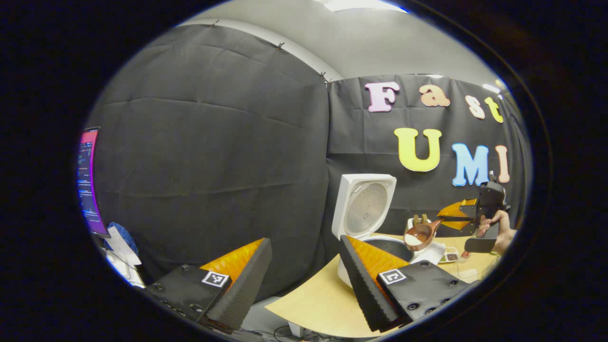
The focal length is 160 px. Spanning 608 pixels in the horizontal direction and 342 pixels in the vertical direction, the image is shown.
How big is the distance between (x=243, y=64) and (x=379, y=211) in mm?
1040

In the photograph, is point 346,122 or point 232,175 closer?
point 232,175

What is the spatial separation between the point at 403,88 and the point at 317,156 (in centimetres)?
101.7

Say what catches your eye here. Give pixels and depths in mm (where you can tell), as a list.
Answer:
- table [313,304]
- spoon [421,233]
- cooker [380,244]: 498 mm

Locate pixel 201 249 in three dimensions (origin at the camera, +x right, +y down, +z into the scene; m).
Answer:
(-0.447, 0.376, 0.466)

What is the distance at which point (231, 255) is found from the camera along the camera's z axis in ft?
0.331

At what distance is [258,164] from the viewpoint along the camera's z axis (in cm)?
72.7

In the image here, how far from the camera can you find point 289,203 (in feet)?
2.964

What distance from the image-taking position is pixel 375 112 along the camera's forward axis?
102.0 centimetres

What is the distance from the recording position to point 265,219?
2.500ft

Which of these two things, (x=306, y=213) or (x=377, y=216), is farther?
(x=306, y=213)

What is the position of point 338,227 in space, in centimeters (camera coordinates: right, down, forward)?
(11.0, 19.9, 44.6)

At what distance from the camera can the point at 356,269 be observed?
8.4cm

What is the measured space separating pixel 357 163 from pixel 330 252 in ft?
2.834

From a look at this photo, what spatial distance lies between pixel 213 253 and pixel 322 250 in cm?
90.9

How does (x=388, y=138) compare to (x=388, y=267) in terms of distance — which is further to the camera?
(x=388, y=138)

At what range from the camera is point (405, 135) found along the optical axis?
2.834 ft

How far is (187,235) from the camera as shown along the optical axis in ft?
1.406
